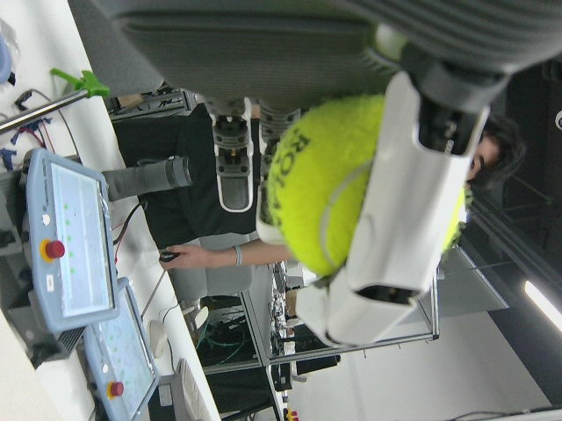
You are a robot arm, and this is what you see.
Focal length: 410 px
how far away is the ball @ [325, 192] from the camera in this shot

9.7 centimeters.

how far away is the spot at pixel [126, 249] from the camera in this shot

98.2 centimeters.

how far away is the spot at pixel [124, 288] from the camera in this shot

86.0 centimeters.

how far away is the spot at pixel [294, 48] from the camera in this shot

7.9 centimeters.

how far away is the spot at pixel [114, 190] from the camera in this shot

91.2 centimeters.

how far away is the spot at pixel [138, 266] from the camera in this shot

102.1 centimeters.

